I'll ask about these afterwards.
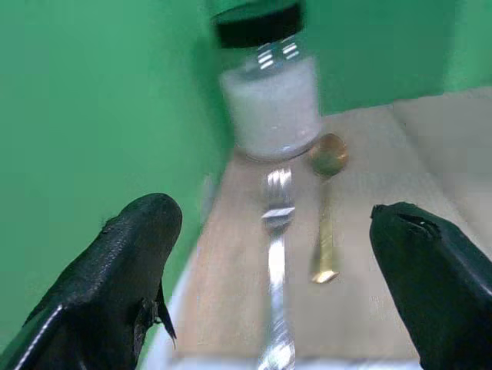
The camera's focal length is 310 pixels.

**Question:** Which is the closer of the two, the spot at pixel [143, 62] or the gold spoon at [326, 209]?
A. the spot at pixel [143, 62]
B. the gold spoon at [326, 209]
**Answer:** A

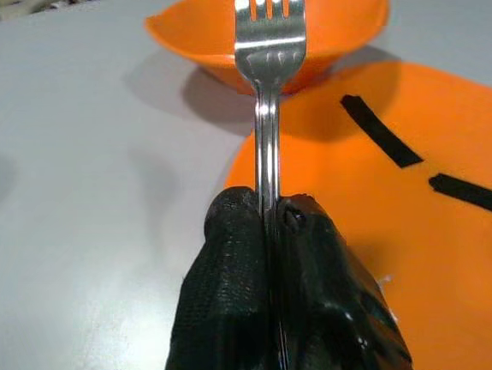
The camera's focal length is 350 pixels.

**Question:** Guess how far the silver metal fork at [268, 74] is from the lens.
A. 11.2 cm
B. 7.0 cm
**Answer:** A

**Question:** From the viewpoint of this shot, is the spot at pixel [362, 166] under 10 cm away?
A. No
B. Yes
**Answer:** A

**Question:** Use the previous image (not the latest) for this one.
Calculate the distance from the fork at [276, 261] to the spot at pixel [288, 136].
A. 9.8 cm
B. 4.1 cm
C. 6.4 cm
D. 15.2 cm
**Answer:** D

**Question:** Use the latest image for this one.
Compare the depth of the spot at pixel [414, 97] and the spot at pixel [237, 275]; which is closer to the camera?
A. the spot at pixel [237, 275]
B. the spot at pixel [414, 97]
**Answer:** A

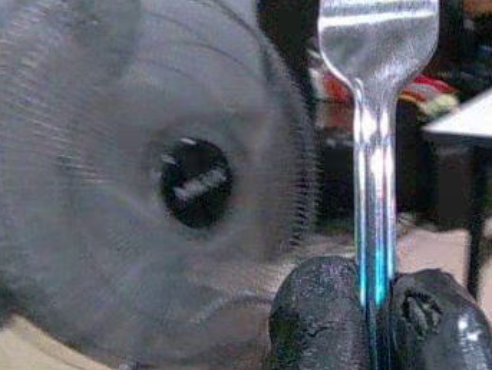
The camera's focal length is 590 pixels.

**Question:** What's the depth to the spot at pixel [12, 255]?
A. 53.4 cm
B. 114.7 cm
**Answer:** A

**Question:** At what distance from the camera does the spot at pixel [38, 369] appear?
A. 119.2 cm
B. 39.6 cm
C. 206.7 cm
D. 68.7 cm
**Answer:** B

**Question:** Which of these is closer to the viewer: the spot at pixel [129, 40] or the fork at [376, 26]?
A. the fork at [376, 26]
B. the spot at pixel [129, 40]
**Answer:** A

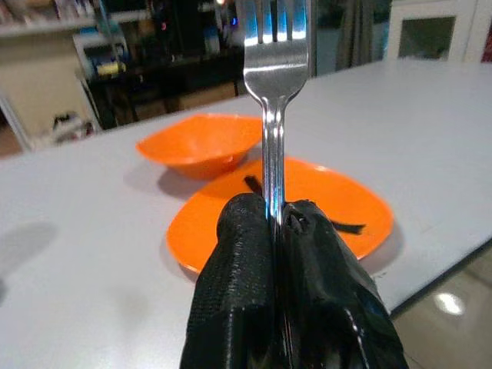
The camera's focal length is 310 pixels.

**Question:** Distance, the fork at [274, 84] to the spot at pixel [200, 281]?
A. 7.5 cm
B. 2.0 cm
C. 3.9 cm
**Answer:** A

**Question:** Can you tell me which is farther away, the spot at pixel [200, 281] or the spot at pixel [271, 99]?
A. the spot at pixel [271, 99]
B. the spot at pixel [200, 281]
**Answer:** A

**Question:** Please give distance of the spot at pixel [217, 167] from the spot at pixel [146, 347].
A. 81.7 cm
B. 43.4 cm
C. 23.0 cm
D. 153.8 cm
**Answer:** C

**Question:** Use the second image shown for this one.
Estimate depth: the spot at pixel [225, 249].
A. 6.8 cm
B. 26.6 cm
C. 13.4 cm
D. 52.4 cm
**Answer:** A

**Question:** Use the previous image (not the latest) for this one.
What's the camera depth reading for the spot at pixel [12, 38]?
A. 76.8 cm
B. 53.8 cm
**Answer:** B

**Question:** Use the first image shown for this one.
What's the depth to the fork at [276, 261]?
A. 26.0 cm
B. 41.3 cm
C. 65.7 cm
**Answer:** A

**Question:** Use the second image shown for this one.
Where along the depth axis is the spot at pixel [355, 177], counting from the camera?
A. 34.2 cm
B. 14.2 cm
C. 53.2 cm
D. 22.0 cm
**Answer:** D

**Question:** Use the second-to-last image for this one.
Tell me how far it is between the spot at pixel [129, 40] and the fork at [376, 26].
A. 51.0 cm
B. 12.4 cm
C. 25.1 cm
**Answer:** A

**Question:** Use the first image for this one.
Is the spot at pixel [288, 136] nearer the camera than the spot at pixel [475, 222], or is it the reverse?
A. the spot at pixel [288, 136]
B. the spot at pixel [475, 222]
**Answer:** B

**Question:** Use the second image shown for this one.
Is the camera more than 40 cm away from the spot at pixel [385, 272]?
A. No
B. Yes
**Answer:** A

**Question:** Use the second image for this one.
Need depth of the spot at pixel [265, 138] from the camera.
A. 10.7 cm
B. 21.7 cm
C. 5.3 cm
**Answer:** A

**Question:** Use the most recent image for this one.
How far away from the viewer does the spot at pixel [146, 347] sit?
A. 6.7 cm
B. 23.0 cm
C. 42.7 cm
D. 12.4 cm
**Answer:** B

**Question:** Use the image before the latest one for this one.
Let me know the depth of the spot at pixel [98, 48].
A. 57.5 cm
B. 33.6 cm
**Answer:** A

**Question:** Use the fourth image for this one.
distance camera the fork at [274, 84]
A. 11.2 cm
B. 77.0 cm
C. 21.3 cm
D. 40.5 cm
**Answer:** A

